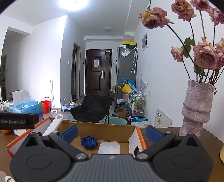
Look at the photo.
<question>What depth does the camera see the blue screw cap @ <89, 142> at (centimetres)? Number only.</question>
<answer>30.5</answer>
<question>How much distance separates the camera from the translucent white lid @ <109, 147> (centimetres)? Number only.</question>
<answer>19.7</answer>
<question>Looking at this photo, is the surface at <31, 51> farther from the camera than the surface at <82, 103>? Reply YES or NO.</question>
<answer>YES.</answer>
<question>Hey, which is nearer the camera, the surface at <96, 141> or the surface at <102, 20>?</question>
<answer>surface at <96, 141></answer>
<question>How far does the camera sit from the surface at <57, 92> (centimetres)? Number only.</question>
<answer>243.3</answer>
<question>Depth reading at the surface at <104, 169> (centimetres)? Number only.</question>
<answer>4.5</answer>
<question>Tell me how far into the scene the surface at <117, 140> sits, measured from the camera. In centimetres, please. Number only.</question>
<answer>34.3</answer>
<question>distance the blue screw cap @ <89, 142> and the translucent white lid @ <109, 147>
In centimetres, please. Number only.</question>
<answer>13.1</answer>
